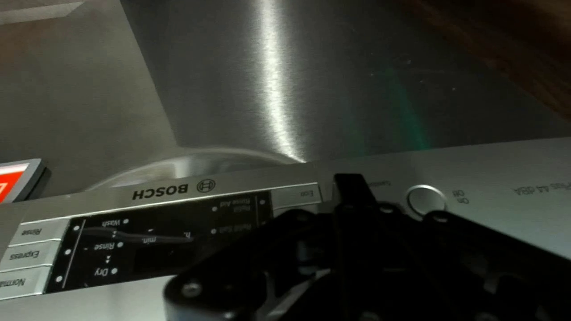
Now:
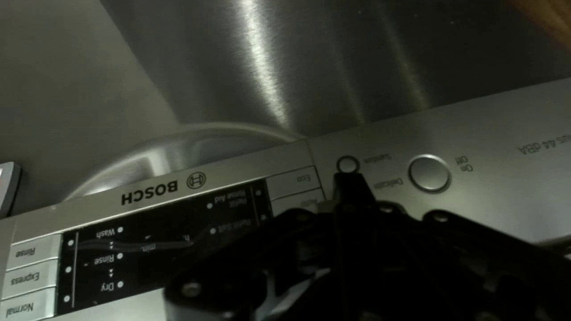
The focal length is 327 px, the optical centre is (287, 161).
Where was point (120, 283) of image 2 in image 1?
[114, 270]
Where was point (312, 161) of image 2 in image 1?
[316, 180]
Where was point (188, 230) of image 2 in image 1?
[190, 228]
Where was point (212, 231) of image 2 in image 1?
[213, 231]
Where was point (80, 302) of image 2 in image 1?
[71, 284]
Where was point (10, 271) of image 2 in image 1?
[12, 247]
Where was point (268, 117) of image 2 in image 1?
[280, 146]
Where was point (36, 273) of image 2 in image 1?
[36, 251]
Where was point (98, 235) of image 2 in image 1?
[103, 224]
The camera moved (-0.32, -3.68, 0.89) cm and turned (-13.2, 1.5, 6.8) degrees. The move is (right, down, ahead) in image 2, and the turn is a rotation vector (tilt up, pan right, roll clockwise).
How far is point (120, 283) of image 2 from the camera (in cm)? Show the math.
Match in image 1: (114, 270)
Lens distortion: small
With the camera's turn undone = (114, 270) rotated by (13.2, -1.5, -6.8) degrees = (122, 211)
Shift in y = 211 − 283 = -72 px
Pixels from centre = 211 − 161 = 50 px
Depth = (focal length × move down − pixels from centre × move ahead) / shift = (327 × (-3.68) − 50 × 0.89) / (-72) = (-1203.36 − 44.5) / (-72) = -1247.86 / (-72) = 17.3 cm
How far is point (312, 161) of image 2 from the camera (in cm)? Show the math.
Match in image 1: (316, 180)
Lens distortion: small
With the camera's turn undone = (316, 180) rotated by (13.2, -1.5, -6.8) degrees = (305, 101)
Shift in y = 101 − 161 = -60 px
Pixels from centre = 101 − 161 = -60 px
Depth = (focal length × move down − pixels from centre × move ahead) / shift = (327 × (-3.68) − (-60) × 0.89) / (-60) = (-1203.36 − (-53.4)) / (-60) = -1149.96 / (-60) = 19.2 cm
